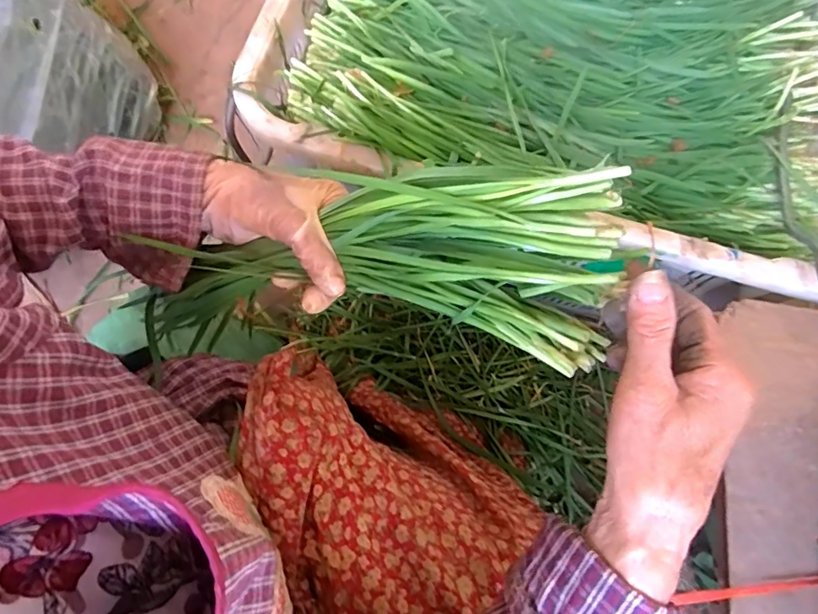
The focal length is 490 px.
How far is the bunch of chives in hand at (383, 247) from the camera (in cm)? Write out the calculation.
Opposite edges: (126, 237), (615, 237)
Actual size ~ 33.6 cm
Size in pixels = 615 - 126 = 489 px
Depth = focal length * actual size / size in pixels = 490 * 33.6 / 489 = 33.7 cm
